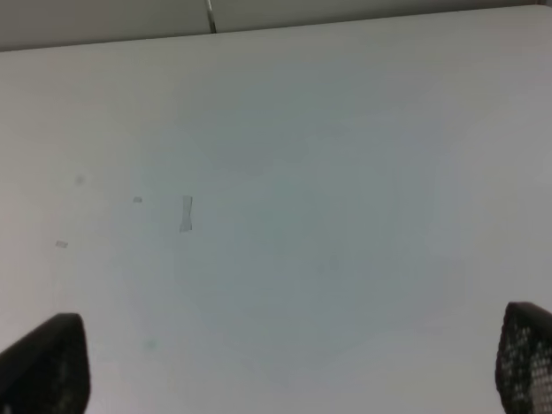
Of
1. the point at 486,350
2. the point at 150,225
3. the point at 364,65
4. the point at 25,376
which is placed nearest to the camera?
the point at 25,376

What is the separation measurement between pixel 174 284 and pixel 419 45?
38.9 centimetres

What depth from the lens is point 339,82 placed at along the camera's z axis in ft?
1.91

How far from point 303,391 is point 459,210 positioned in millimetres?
205

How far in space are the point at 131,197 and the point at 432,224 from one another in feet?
0.88

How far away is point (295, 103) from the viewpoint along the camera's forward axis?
1.856 ft

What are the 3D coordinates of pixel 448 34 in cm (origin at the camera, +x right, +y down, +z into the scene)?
(19.8, -19.8, 62.3)

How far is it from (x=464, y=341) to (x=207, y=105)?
34.6 cm

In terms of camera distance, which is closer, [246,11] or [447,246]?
[447,246]

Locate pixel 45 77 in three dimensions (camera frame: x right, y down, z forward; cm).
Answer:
(-26.4, -14.9, 62.5)

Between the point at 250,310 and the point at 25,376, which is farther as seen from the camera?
the point at 250,310

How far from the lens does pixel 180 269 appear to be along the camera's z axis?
17.40 inches

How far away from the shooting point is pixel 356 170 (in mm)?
498

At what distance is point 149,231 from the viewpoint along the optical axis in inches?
18.51

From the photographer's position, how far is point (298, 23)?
2.179ft

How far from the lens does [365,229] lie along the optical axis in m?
0.45

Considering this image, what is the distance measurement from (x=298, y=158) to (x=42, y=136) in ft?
0.88

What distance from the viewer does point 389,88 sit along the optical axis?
1.868 ft

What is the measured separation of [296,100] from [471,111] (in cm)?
17.5

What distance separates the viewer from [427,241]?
1.444 ft

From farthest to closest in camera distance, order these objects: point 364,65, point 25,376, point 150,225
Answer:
1. point 364,65
2. point 150,225
3. point 25,376

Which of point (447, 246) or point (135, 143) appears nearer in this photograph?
point (447, 246)

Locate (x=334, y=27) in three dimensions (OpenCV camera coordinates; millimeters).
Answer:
(70, -214, 649)
